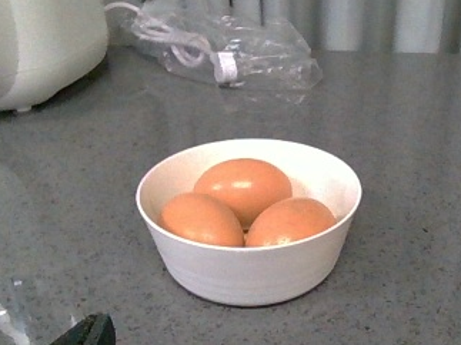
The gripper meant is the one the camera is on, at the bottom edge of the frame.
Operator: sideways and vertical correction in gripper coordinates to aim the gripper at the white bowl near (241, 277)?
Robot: 3.1 centimetres left; 9.6 centimetres down
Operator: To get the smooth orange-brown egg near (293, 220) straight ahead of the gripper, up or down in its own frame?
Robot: down
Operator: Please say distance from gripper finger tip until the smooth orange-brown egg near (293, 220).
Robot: 18.3 centimetres
